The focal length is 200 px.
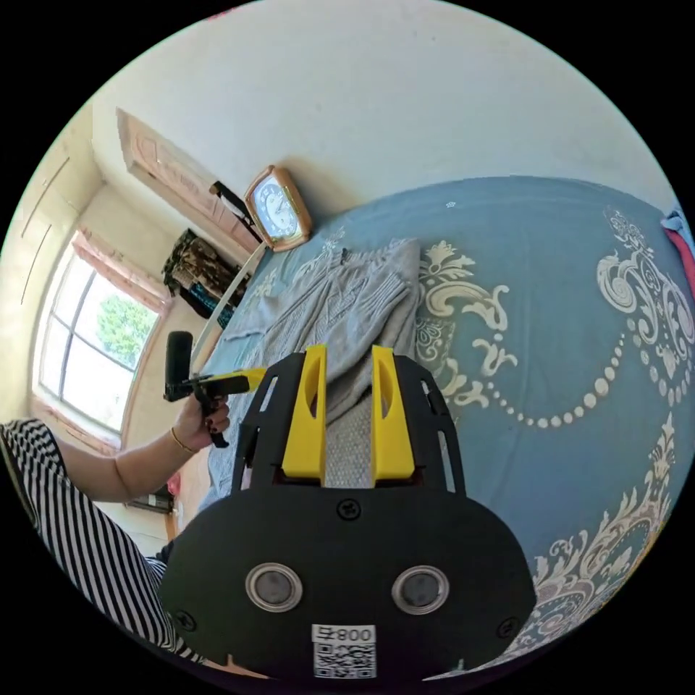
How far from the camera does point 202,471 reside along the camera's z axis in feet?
5.16

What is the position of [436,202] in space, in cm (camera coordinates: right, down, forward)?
(20.1, -34.7, 36.6)

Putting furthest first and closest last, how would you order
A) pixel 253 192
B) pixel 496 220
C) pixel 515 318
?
1. pixel 253 192
2. pixel 496 220
3. pixel 515 318

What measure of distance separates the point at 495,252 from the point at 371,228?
33.7cm

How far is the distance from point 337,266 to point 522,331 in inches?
15.55

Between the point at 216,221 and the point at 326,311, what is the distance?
170.1 centimetres

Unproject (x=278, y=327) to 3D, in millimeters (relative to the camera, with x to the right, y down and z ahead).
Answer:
(-180, -66, 494)

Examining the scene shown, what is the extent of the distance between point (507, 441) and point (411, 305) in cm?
20.4

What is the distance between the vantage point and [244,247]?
1.56 meters

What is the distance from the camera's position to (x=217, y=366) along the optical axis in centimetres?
72.4

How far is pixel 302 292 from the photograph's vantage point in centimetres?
50.3

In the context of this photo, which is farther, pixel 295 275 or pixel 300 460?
pixel 295 275

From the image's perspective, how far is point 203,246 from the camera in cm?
148.6

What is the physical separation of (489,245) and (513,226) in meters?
0.07

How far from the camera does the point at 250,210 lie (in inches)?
30.02

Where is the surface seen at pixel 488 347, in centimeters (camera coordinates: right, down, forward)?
(15.8, -0.7, 20.0)

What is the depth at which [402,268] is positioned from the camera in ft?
1.02

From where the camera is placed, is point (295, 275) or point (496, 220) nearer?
point (496, 220)

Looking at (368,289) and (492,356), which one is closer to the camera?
(492,356)

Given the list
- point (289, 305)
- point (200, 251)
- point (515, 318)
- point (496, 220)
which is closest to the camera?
point (515, 318)

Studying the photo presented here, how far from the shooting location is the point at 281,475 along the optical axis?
0.06 metres

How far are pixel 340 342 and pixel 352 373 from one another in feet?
0.19

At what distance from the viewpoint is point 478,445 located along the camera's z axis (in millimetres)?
165
